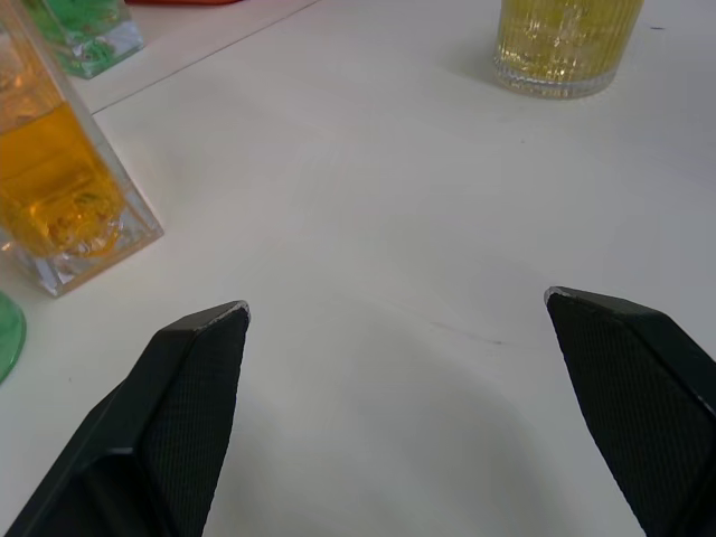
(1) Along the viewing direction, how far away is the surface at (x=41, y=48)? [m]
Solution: That's 0.168 metres.
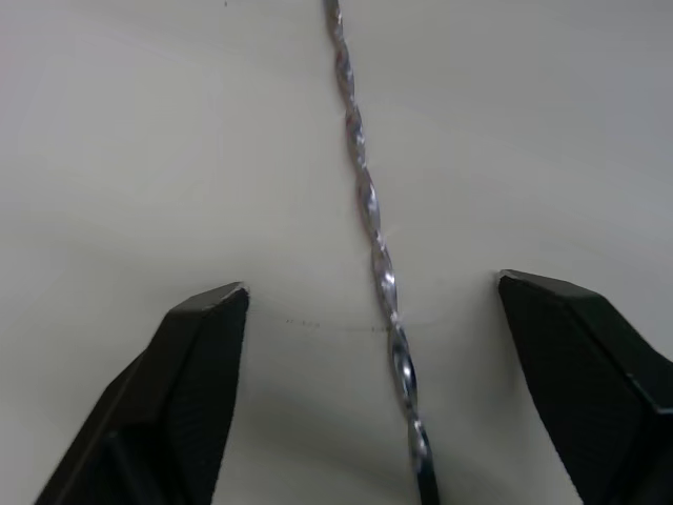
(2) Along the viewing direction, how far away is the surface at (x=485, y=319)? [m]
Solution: That's 0.098 metres.
